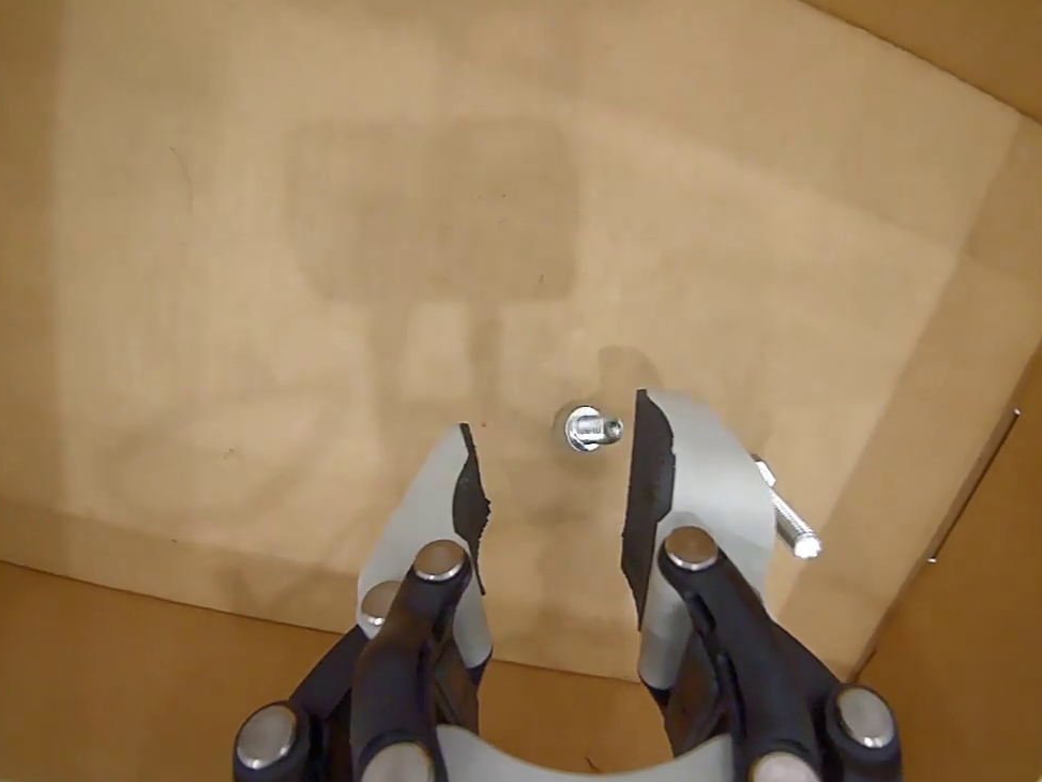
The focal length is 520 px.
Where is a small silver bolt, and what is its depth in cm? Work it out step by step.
Pixel: (587, 430)
Opposite edges: (565, 435), (616, 418)
Size in pixels = √((616 - 565)² + (435 - 418)²) = 54 px
Actual size ≈ 1.5 cm
Depth = focal length · actual size / size in pixels = 520 · 1.5 / 54 = 14.4 cm
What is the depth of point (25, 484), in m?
0.141
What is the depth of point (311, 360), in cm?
13.4
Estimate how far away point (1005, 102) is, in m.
0.121
